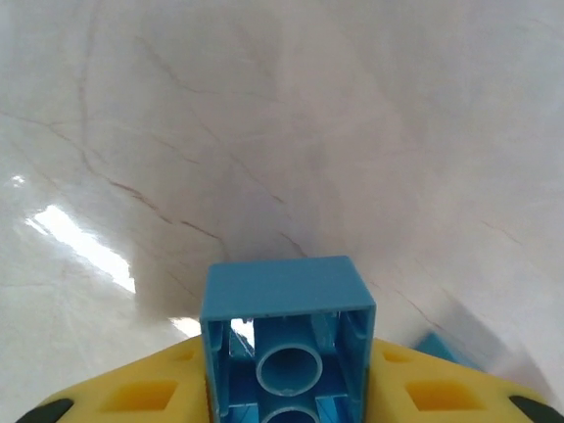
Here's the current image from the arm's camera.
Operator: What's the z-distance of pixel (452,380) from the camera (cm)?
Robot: about 6.9 cm
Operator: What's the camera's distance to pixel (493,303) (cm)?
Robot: about 12.0 cm
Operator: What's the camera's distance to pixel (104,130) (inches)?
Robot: about 3.2 in
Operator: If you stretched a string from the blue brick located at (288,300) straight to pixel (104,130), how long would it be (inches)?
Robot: about 2.1 in
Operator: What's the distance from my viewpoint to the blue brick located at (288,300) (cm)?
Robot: about 7.1 cm
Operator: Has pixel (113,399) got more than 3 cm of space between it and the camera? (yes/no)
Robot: yes
